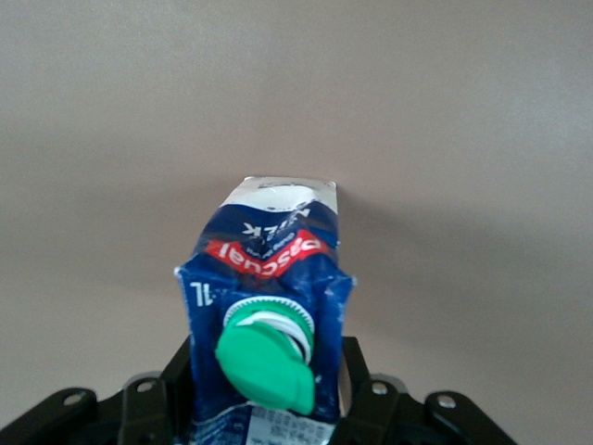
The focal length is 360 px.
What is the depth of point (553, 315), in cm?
31.4
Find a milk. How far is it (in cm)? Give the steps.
Location: (269, 278)
Opposite edges: (187, 311), (344, 311)
Apparent size = 344 - 187 = 157 px
Actual size ≈ 5.1 cm
Distance = focal length · actual size / apparent size = 360 · 5.1 / 157 = 11.7 cm
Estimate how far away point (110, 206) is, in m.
0.309
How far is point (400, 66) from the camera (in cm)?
26.6
